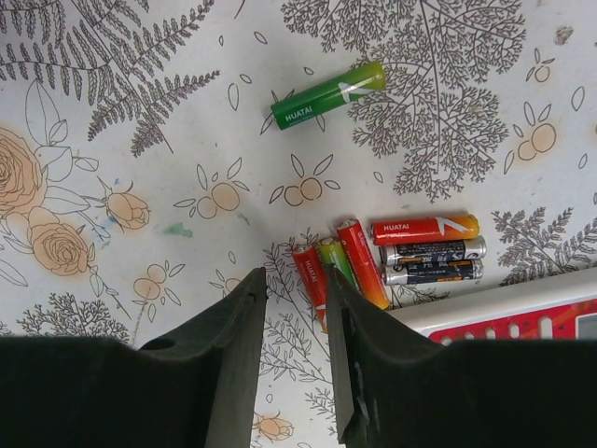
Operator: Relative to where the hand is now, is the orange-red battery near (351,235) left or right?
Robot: right
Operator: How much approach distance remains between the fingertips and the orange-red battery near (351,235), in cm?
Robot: 1.4 cm
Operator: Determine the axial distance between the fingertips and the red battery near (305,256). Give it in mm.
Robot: 10 mm
